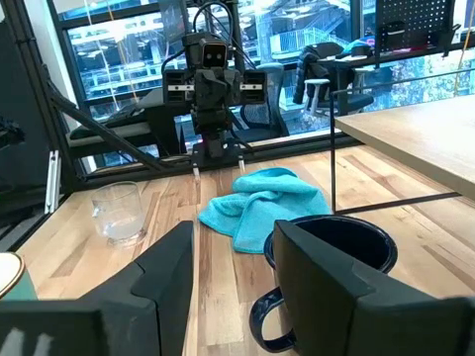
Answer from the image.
The Euclidean distance from the gripper fingertips to the handle at [265, 305] is 162 millimeters.
The fingertips would draw even with the black mug at [353, 235] after a forward move of 160 millimeters.
Depth aside, aligning with the black mug at [353, 235] needs a move of 124 millimeters to the right and 96 millimeters down.
For the fingertips to be even with the teal cloth at [272, 197], the arm must advance 381 millimeters.
